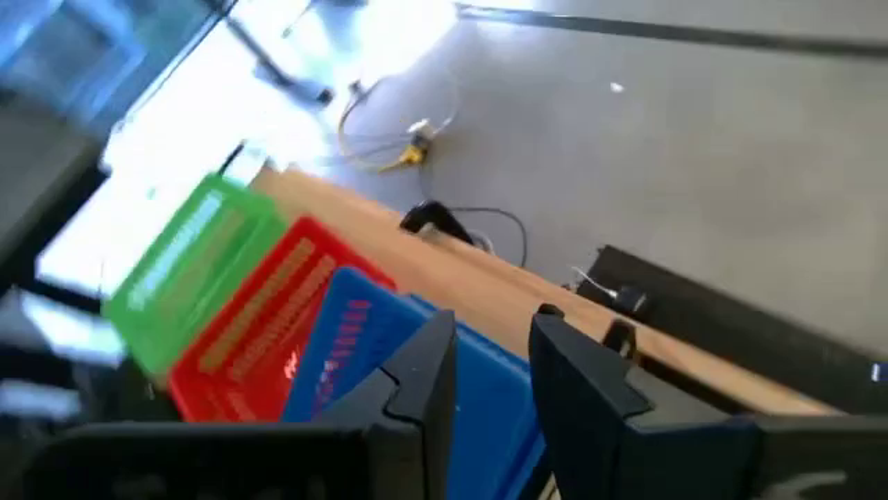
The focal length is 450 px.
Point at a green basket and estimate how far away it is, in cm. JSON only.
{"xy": [224, 229], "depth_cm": 39.1}
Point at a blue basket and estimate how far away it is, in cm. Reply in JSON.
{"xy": [368, 318], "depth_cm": 27.0}
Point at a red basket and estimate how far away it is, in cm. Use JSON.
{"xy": [232, 374], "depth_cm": 33.1}
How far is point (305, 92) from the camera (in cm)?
243.4
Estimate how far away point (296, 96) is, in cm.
244.7
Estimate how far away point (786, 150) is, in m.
1.316
